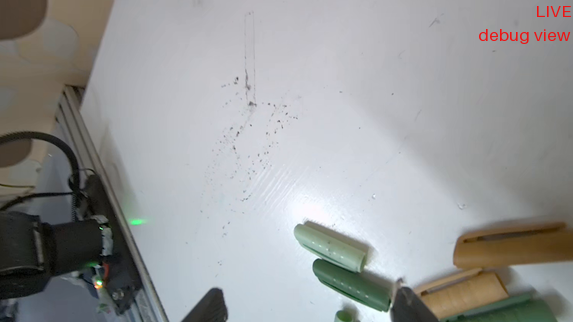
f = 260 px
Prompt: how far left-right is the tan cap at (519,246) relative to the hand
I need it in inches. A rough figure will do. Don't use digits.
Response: Four inches to the right

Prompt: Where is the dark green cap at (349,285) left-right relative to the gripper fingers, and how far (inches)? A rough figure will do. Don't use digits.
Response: One inch to the right

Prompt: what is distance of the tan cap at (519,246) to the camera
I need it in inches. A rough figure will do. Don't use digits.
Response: Five inches

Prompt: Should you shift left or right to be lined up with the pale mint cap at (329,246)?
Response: Right

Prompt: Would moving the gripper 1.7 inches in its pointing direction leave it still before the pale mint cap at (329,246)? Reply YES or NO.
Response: YES

